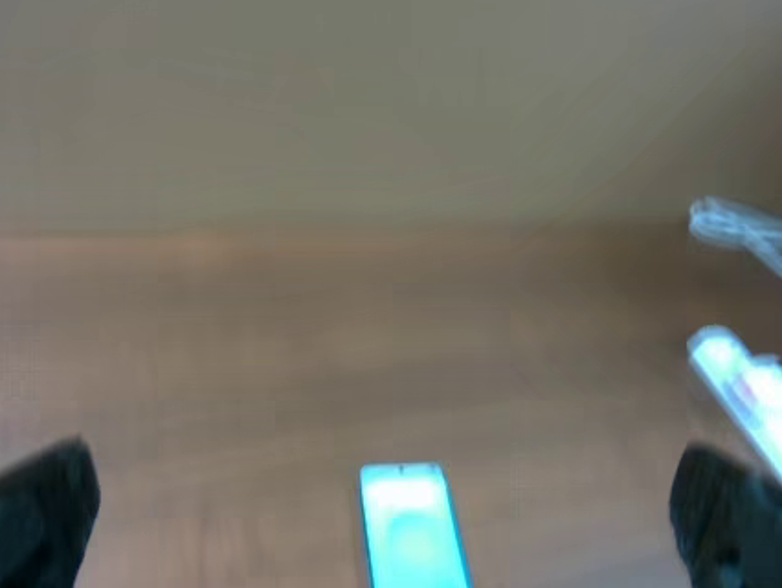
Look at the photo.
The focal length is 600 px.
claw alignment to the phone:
Right: 13 millimeters; down: 285 millimeters
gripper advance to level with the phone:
231 millimeters
